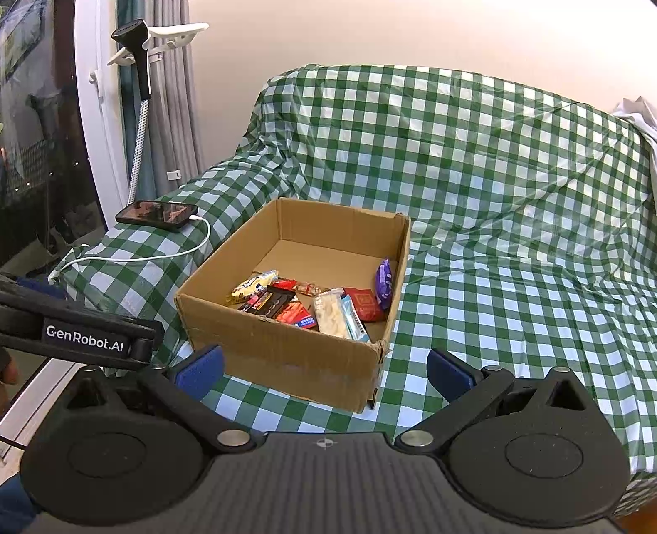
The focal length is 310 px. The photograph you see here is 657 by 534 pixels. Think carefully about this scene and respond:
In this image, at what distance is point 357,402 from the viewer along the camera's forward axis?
0.368 metres

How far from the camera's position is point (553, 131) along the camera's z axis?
61.0cm

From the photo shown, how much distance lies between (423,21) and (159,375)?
100.9 cm

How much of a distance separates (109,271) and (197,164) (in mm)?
880

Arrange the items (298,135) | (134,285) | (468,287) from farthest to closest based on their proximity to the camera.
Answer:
1. (298,135)
2. (468,287)
3. (134,285)

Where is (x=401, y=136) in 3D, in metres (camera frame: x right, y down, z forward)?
(0.186, -0.336, 0.738)

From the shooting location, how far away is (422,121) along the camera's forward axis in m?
0.710

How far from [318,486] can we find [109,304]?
42.6 cm

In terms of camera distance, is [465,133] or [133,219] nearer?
[133,219]

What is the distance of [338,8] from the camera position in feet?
2.345

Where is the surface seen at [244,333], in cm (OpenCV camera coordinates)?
(-10.2, 8.0, 36.5)

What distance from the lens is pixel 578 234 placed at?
642 mm

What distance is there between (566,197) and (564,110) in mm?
245

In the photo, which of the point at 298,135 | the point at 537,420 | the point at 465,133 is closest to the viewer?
the point at 537,420

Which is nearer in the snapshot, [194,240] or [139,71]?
[194,240]

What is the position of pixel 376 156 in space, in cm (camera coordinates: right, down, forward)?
(12.6, -28.9, 77.2)

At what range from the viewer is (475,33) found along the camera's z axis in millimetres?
639

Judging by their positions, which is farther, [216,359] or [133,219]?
[133,219]

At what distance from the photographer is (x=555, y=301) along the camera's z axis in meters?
0.543

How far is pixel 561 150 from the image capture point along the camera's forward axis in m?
0.615

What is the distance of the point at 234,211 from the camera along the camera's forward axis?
2.030 ft

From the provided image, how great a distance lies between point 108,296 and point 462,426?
1.453 ft

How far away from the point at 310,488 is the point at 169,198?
2.103ft
